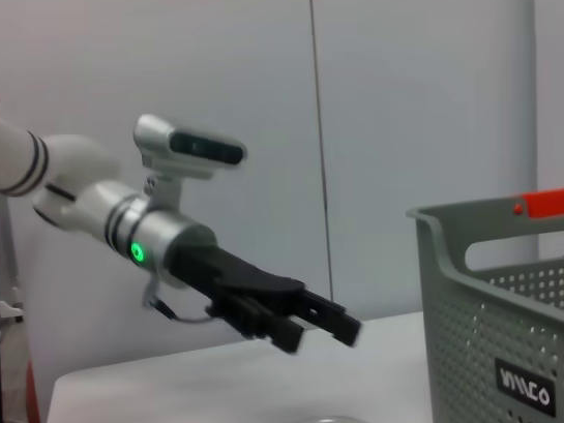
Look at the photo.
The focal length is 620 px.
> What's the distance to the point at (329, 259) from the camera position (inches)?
35
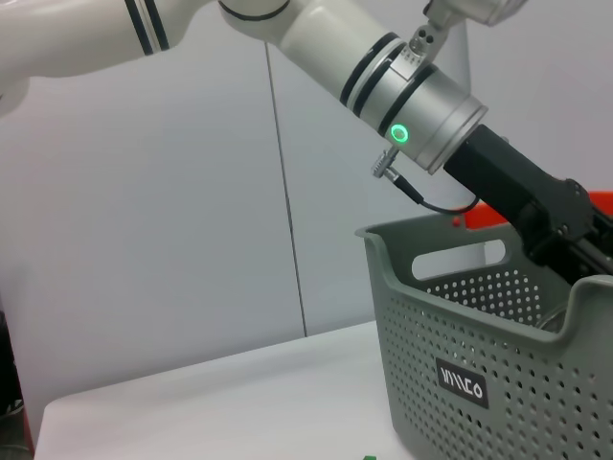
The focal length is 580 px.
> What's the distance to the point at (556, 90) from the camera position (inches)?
30
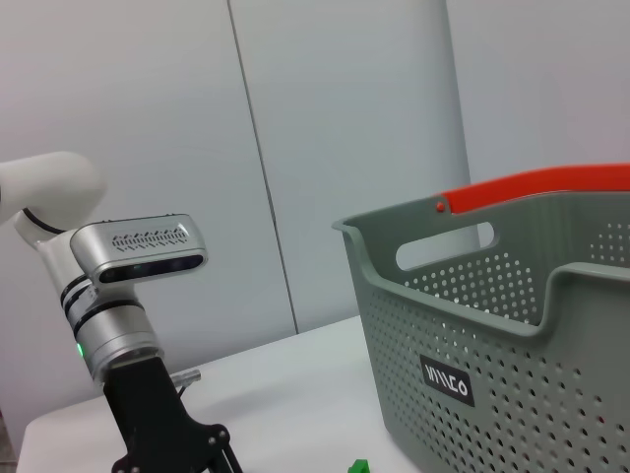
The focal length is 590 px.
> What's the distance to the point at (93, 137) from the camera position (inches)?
30
